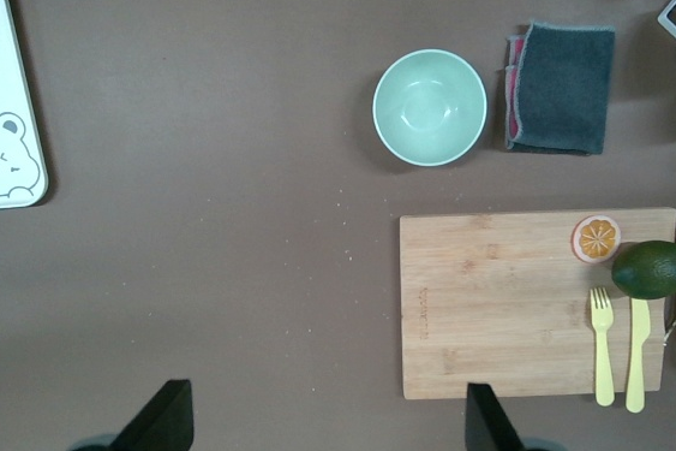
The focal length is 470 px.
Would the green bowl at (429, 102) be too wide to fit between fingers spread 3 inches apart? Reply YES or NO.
YES.
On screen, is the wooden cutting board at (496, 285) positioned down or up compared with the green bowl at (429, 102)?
Down.
